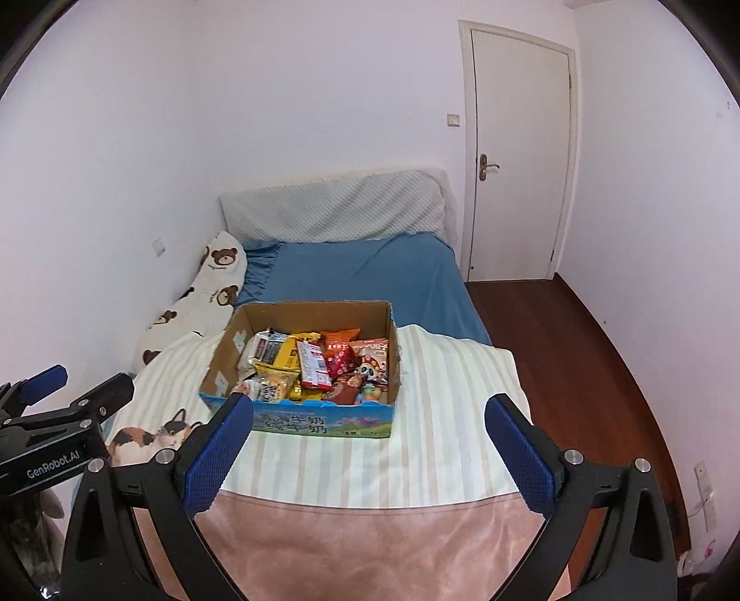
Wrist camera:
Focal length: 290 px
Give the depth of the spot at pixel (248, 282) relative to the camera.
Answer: Depth: 1581mm.
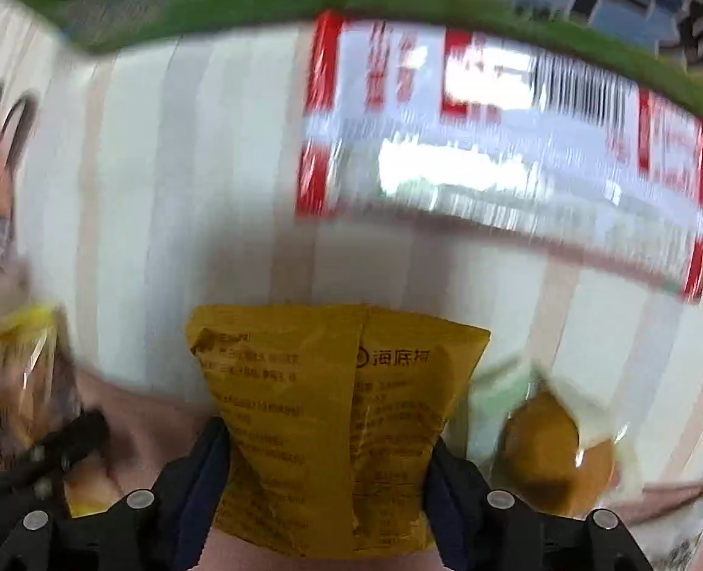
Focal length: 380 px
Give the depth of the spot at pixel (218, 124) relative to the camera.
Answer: Depth: 95mm.
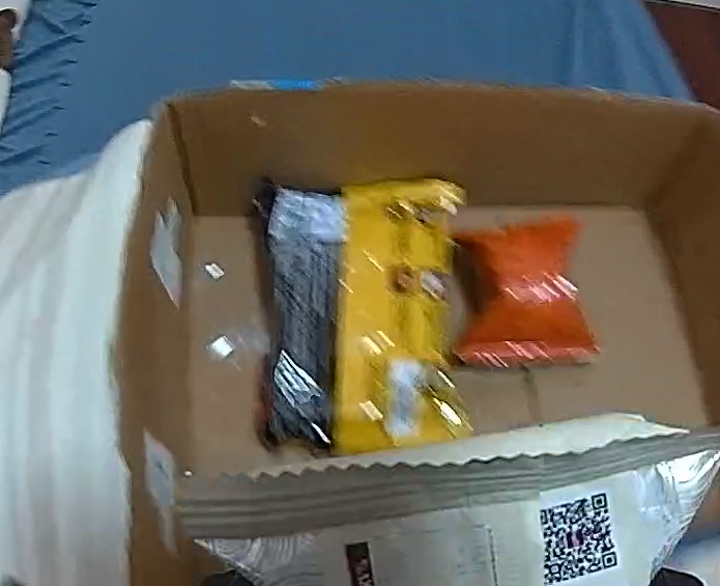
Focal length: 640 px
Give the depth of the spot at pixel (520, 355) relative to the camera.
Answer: Depth: 328mm.
